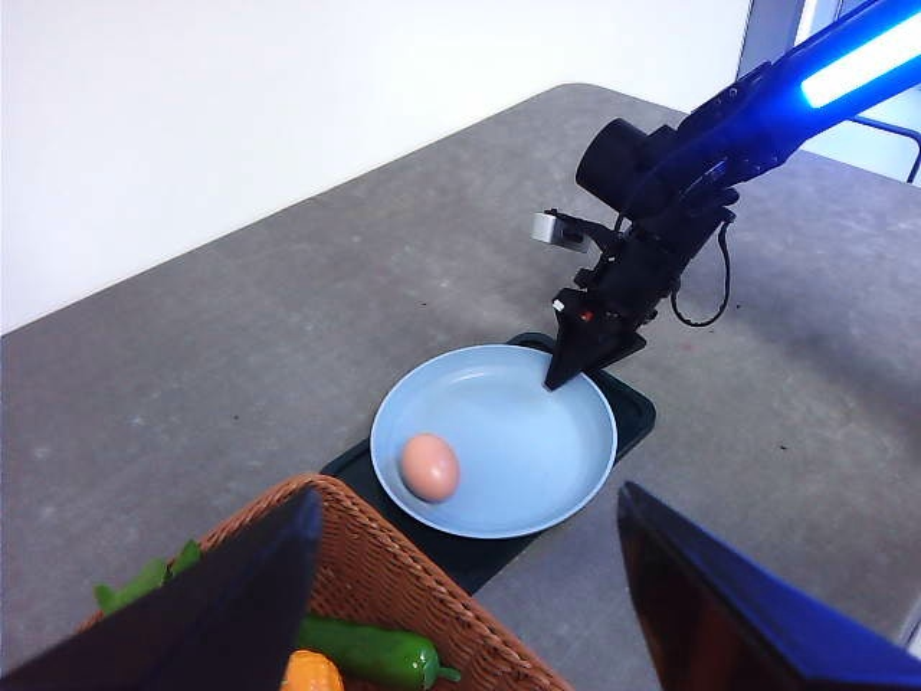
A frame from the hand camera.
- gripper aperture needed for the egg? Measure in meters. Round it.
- My estimate is 0.05 m.
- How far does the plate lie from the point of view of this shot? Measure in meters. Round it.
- It's roughly 0.57 m from the lens.
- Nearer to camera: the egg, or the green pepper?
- The closer one is the green pepper.
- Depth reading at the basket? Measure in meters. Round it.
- That's 0.44 m.
